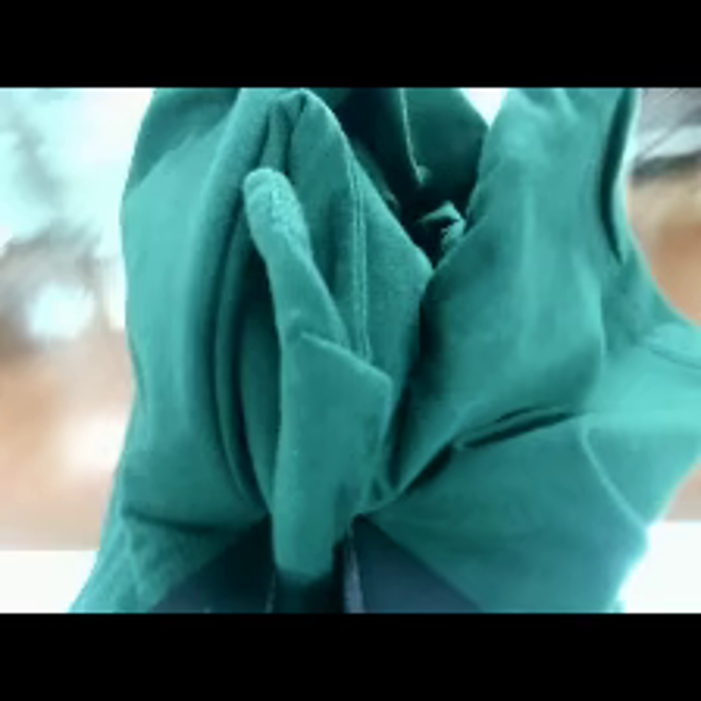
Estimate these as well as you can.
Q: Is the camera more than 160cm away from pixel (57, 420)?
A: Nope
